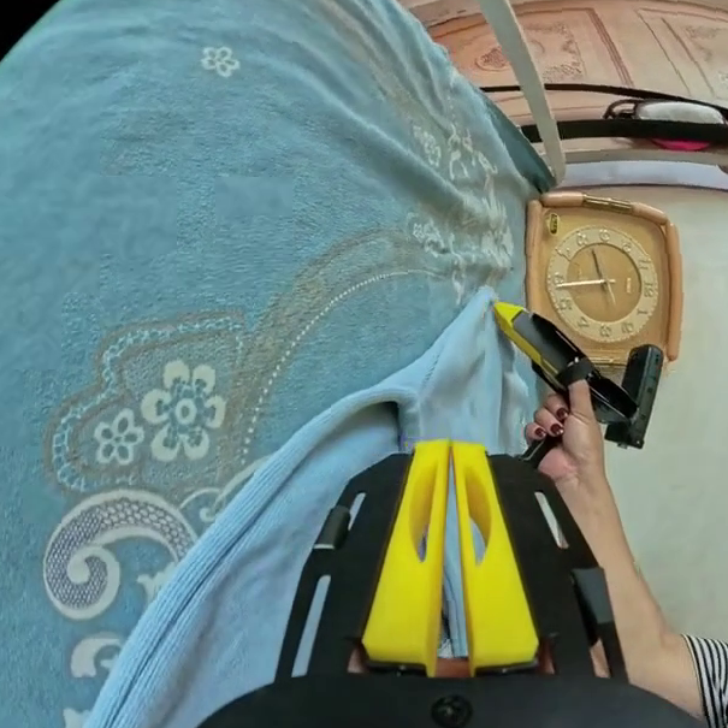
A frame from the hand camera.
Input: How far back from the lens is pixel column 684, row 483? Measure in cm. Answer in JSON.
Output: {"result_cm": 76.4}
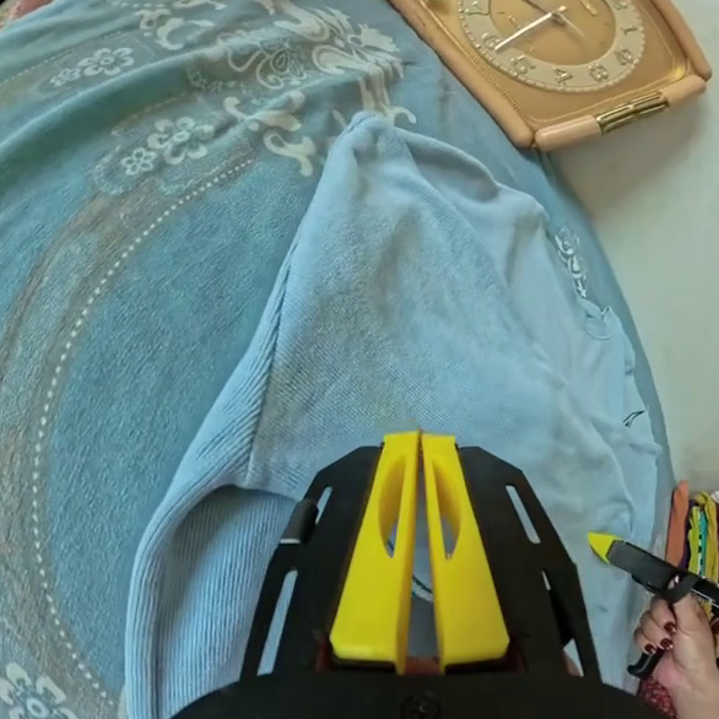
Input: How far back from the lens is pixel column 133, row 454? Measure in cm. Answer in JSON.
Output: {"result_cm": 16.4}
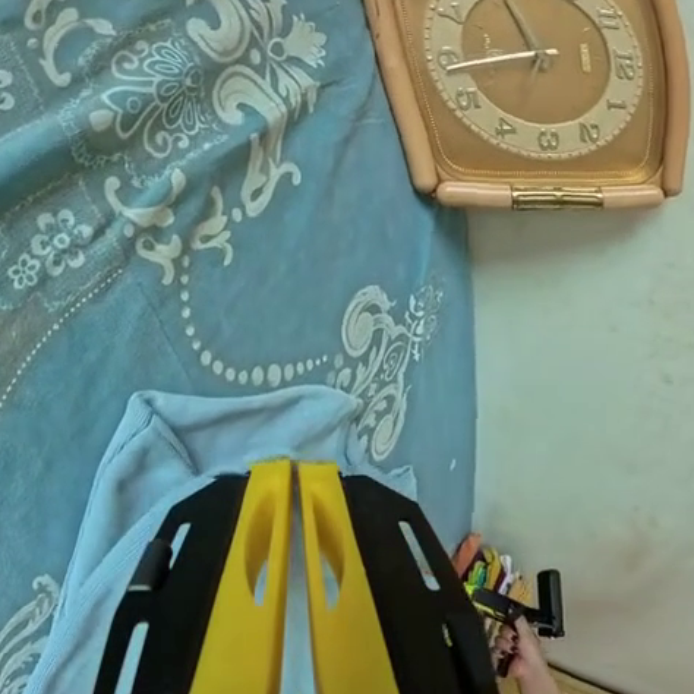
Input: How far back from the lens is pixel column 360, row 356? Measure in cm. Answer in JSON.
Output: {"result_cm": 67.2}
